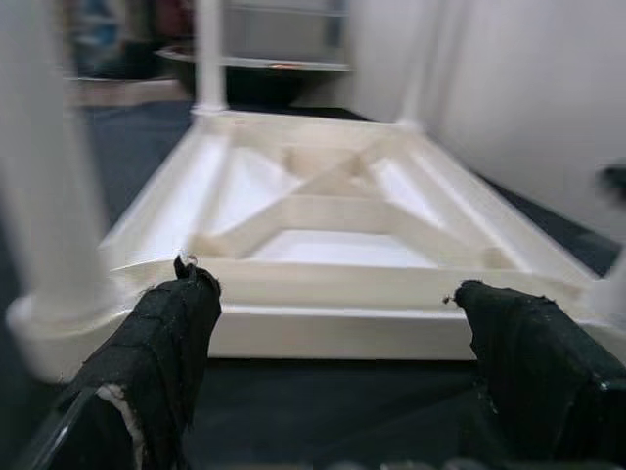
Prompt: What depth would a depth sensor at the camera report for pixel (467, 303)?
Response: I'd estimate 106 millimetres.

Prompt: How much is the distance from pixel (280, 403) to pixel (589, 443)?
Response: That's roughly 154 millimetres.

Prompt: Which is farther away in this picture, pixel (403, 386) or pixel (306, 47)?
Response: Pixel (306, 47) is deeper.

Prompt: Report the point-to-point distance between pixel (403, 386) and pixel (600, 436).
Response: Somewhere around 158 millimetres.

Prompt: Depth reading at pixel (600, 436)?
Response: Depth: 62 millimetres.

